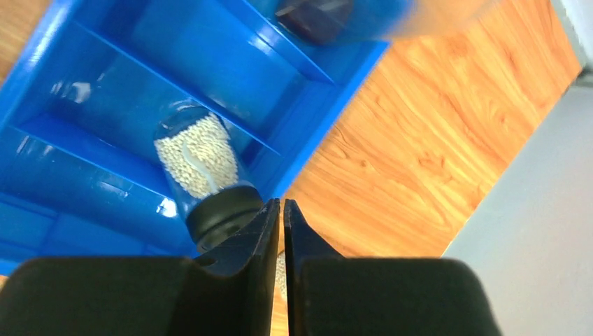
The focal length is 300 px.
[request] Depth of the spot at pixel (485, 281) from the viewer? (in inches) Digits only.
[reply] 20.6
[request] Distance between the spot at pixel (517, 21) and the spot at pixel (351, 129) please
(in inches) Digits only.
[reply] 11.1
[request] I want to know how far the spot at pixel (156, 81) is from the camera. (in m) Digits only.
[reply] 0.272
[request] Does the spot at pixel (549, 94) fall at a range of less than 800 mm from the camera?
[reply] yes
